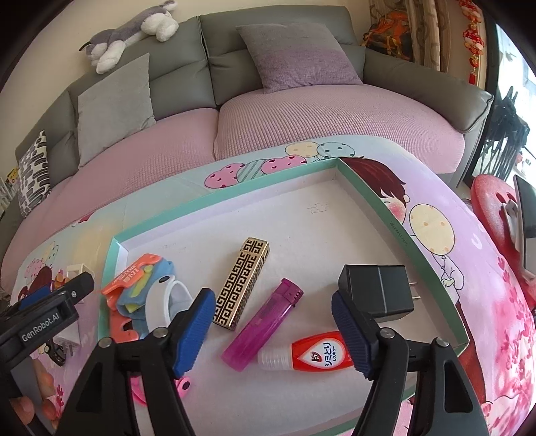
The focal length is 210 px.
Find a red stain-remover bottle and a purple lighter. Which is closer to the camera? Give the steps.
Red stain-remover bottle: pixel (311, 352), depth ≈ 11.5 cm
Purple lighter: pixel (264, 324), depth ≈ 14.1 cm
Comparison: 11.5 < 14.1
Answer: red stain-remover bottle
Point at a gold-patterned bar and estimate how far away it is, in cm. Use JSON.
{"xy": [242, 290], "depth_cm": 15.4}
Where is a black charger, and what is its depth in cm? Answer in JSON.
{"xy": [378, 297], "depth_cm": 12.1}
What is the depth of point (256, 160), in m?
0.294
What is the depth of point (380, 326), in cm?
13.1
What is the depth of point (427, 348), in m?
0.060
